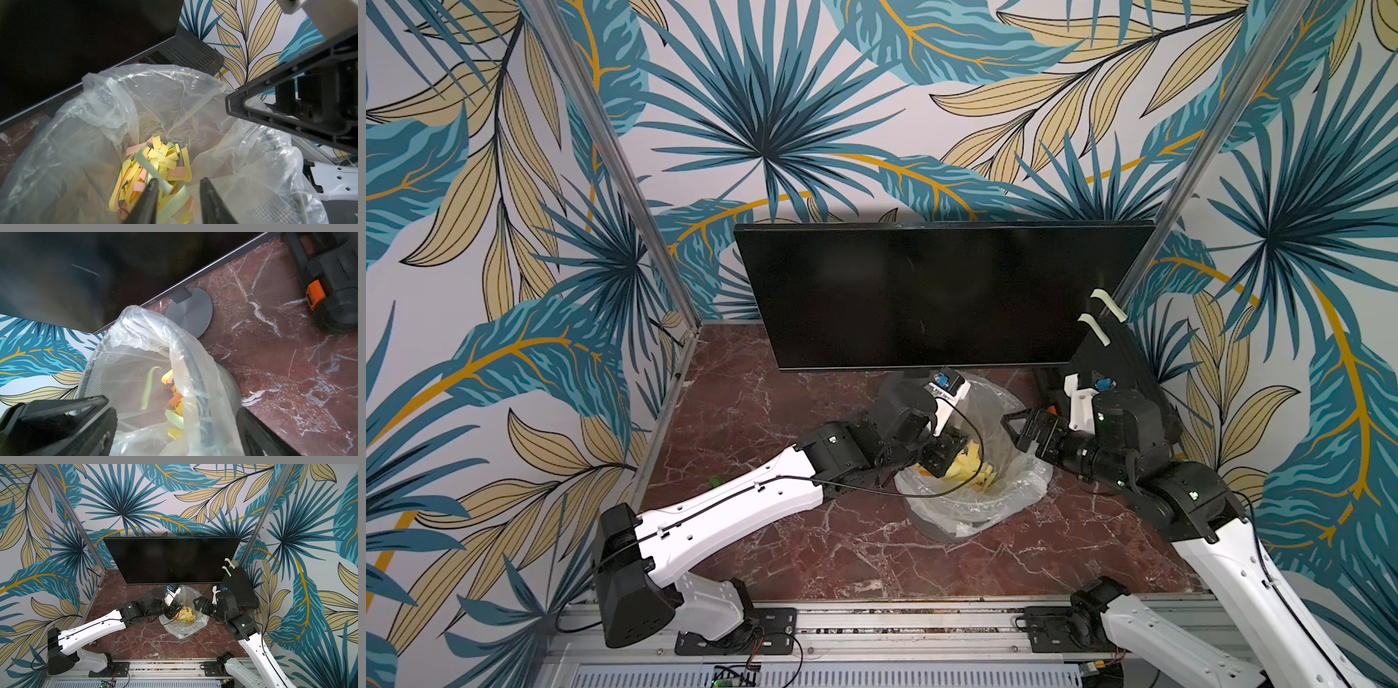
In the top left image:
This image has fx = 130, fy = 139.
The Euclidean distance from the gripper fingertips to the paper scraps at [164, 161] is 219 millimetres.
